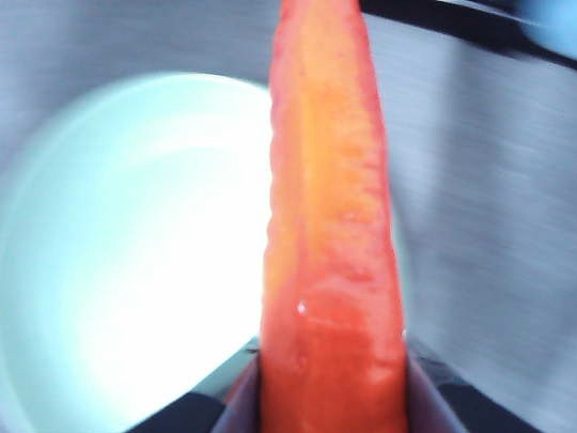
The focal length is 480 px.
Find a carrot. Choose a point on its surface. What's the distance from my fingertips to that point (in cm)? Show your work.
Where the fingertips would meet: pixel (332, 348), depth ≈ 13.4 cm
Carrot: pixel (331, 268), depth ≈ 10.5 cm
Ahead = object depth − fingertip depth = 10.5 − 13.4 = -2.9 cm
Right of the fingertips ≈ 0.0 cm
Down from the fingertips ≈ -2.3 cm
Distance = √(ahead² + right² + down²) = √((-2.9)² + 0.0² + (-2.3)²) = 3.7 cm
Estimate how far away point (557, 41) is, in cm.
20.6
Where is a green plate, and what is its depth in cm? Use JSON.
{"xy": [122, 246], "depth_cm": 24.6}
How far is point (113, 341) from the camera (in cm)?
24.0
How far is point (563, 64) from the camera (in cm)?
22.3
